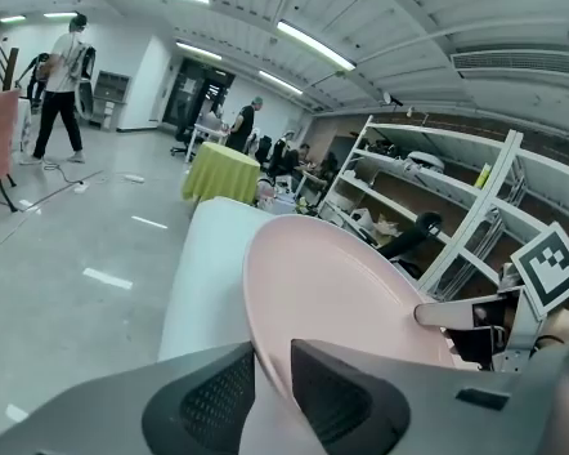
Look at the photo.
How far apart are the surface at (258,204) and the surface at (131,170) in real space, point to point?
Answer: 1.9 m
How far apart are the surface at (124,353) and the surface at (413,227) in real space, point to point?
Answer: 1.7 m
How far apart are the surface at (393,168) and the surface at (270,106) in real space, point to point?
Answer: 4.8 m
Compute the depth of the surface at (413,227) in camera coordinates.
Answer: 1.1 m
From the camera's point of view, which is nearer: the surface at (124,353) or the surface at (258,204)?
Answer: The surface at (124,353)
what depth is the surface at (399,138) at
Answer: 2.4 m
